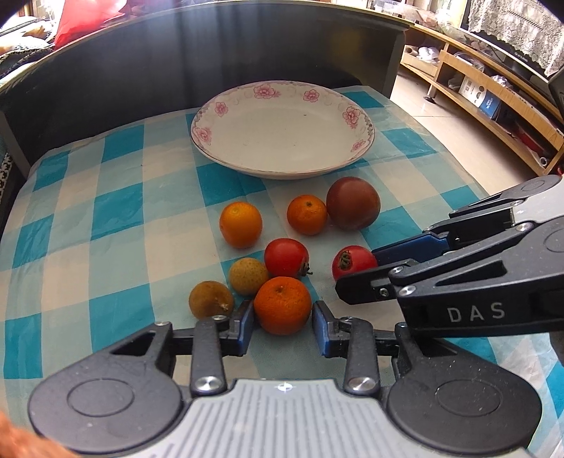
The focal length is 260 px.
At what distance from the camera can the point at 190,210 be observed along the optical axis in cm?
21.0

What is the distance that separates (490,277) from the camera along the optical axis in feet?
0.218

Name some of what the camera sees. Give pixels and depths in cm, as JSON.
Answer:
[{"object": "mandarin", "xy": [282, 305], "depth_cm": 13.5}, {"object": "empty flowered plate", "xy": [282, 102], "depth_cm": 28.8}, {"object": "red tomato", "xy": [353, 262], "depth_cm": 15.3}, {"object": "dark raised board", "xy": [212, 53], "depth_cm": 25.1}, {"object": "dark red fruit", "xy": [353, 203], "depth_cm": 18.2}]

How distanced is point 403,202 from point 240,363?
194mm

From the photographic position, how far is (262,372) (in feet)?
0.472

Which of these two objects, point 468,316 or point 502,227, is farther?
point 502,227

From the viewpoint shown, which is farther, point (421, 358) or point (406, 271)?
point (406, 271)

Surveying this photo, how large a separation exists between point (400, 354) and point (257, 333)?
98 mm

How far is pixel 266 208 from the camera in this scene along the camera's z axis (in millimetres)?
215

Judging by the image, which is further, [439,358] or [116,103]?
[116,103]

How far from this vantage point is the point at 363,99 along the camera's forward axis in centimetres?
34.0

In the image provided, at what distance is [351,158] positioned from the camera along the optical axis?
20.6 centimetres

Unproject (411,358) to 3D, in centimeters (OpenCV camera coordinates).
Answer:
(3.9, 3.5, 6.9)

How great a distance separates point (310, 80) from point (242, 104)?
0.133 metres

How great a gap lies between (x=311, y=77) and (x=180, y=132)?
0.209 m

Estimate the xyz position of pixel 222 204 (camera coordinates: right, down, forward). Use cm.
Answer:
(-5.2, -3.4, 21.5)

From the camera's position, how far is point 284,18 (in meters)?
0.238

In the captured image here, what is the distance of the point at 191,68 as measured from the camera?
0.258 metres
